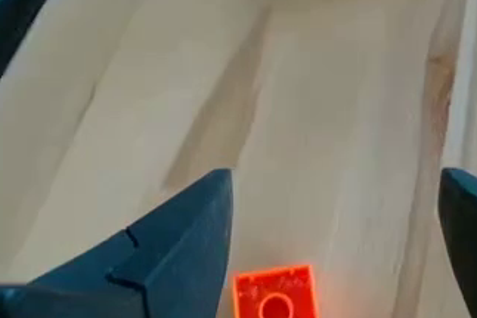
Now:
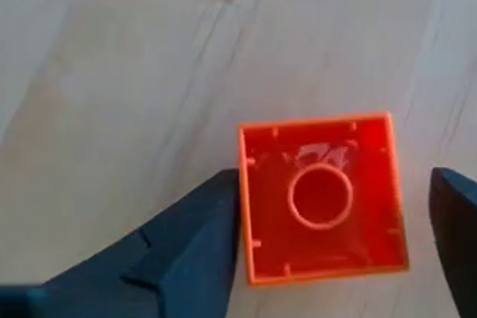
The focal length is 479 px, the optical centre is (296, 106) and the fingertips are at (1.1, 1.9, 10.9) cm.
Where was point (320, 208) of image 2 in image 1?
out of view
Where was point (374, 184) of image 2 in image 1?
[303, 304]
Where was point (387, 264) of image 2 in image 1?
out of view
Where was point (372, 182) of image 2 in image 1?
[302, 303]
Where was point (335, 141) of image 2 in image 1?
[283, 281]
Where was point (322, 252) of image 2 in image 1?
out of view
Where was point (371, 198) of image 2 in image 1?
[302, 312]
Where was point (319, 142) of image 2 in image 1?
[274, 282]
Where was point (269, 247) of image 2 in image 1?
out of view
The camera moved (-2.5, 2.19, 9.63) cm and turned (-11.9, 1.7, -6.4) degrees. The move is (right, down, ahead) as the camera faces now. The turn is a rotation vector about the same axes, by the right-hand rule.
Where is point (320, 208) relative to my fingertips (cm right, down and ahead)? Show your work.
Same point in image 1: out of view, so can't triangulate
Depth by eye ~ 9.6 cm
Right of the camera = (x - centre x) * depth / focal length = (320 - 296) * 9.6 / 479 = 0.5 cm
Down from the camera = (y - centre y) * depth / focal length = (208 - 106) * 9.6 / 479 = 2.0 cm
From the fingertips = (right, down, depth) - fingertips = (0.5, 2.0, 9.6) - (1.1, 1.9, 10.9) = (-0.6, 0.1, -1.3) cm
If I closed now, would that point be between the fingertips? yes
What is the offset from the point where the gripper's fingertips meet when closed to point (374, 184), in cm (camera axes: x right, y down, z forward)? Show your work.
Same point in image 1: (303, 304)
Lens distortion: small
Without the rotation = (303, 304) rotated by (11.9, -1.7, 6.4) degrees = (273, 194)
Disparity in x = 273 - 374 = -101 px
Pixels from centre = 273 - 296 = -23 px
Depth = (focal length * move right - pixels from centre * move ahead) / disparity = (479 * (-2.5) - (-23) * 9.63) / (-101) = (-1197.5 - (-221.49)) / (-101) = -976.01 / (-101) = 9.7 cm
Right of the camera = (x - centre x) * depth / focal length = (374 - 296) * 9.7 / 479 = 1.6 cm
Down from the camera = (y - centre y) * depth / focal length = (184 - 106) * 9.7 / 479 = 1.6 cm
From the fingertips = (right, down, depth) - fingertips = (1.6, 1.6, 9.7) - (1.1, 1.9, 10.9) = (0.5, -0.3, -1.2) cm
If I closed now, would that point be between the fingertips? yes
